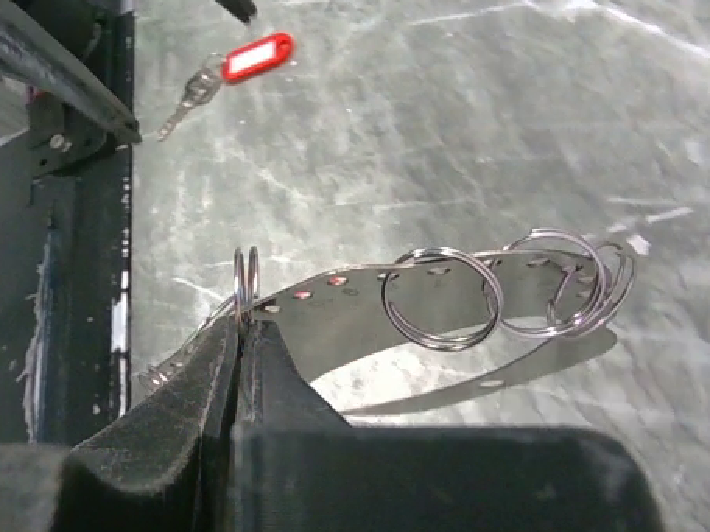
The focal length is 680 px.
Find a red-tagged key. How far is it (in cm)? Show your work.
Location: (256, 58)
Endpoints: (222, 73), (292, 42)
Apparent span = √((292 − 222)² + (73 − 42)²) = 77 px
Physical span ≈ 4.6 cm
Depth = focal length × physical span / apparent span = 680 × 4.6 / 77 = 40.6 cm
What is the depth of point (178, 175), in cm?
40.2
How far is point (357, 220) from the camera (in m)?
0.330
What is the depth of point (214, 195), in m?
0.383
